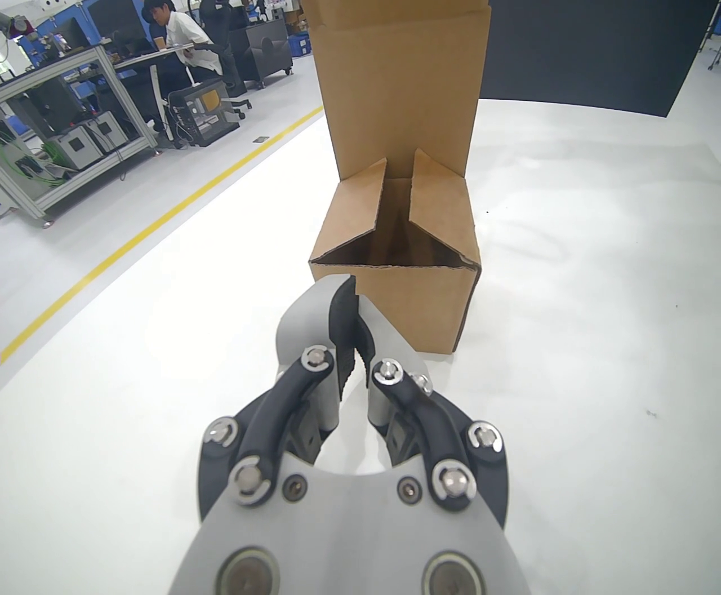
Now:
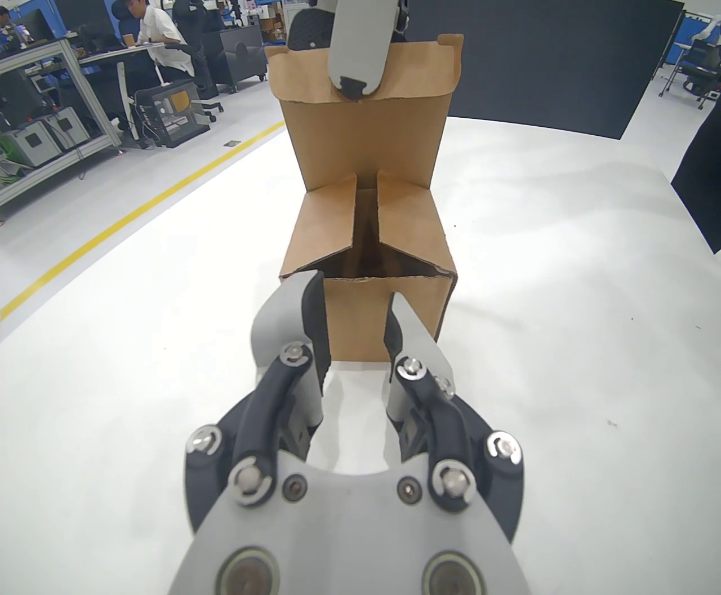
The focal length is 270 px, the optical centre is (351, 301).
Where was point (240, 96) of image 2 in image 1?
[267, 91]
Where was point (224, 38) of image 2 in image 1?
[250, 34]
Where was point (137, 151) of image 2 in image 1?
[172, 151]
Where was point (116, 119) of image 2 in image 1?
[151, 121]
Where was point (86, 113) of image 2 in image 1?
[123, 116]
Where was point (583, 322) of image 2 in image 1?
[627, 308]
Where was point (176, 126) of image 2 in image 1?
[207, 125]
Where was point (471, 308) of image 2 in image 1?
[506, 294]
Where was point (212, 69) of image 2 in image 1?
[240, 66]
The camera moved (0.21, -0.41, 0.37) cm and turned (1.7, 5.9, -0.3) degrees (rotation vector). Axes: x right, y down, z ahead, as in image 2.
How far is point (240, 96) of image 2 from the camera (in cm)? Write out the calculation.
In image 1: (267, 91)
Lens distortion: too large to triangulate
Estimated depth ≈ 333.6 cm
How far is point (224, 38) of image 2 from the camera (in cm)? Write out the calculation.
In image 1: (250, 34)
Lens distortion: too large to triangulate
Estimated depth ≈ 305.5 cm
